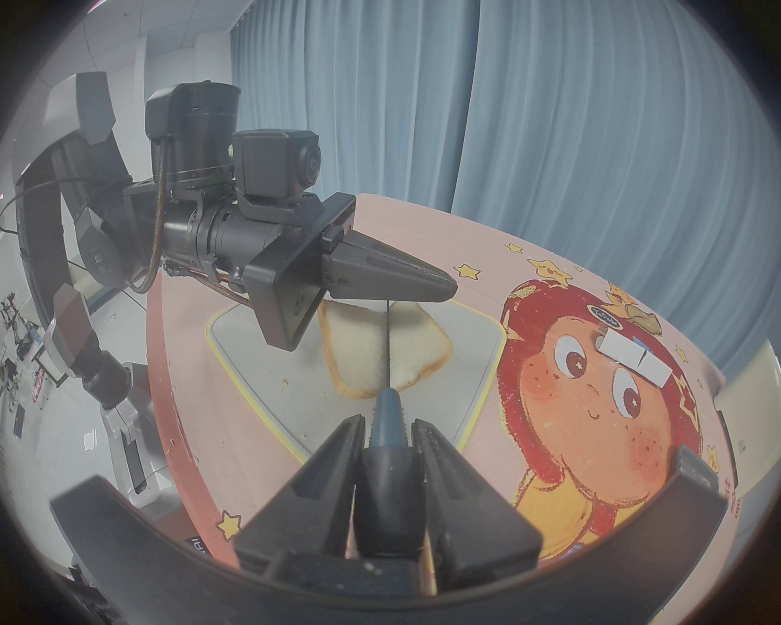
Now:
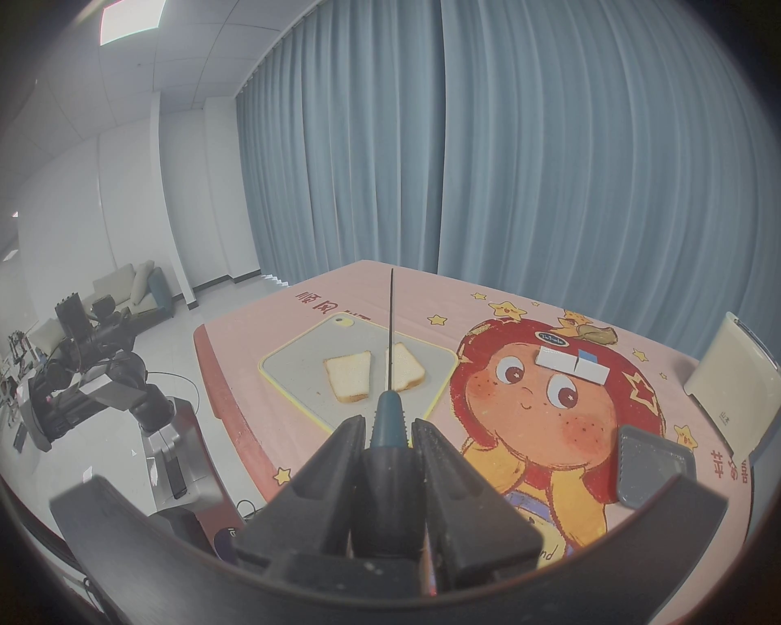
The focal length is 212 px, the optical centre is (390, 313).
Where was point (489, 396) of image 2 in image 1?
[550, 397]
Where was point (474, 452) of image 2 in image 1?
[535, 493]
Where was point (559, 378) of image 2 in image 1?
[622, 374]
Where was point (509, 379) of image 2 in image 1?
[572, 370]
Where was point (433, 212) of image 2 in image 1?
[451, 150]
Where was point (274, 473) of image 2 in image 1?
[218, 519]
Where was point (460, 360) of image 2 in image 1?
[507, 336]
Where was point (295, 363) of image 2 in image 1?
[256, 325]
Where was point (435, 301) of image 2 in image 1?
[461, 247]
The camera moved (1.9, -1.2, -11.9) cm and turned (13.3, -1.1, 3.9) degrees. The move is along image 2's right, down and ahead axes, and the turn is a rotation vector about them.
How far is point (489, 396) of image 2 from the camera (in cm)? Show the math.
Match in image 1: (550, 397)
Lens distortion: too large to triangulate
Depth ≈ 24.1 cm
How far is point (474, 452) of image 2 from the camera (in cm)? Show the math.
Match in image 1: (535, 493)
Lens distortion: too large to triangulate
Depth ≈ 18.2 cm
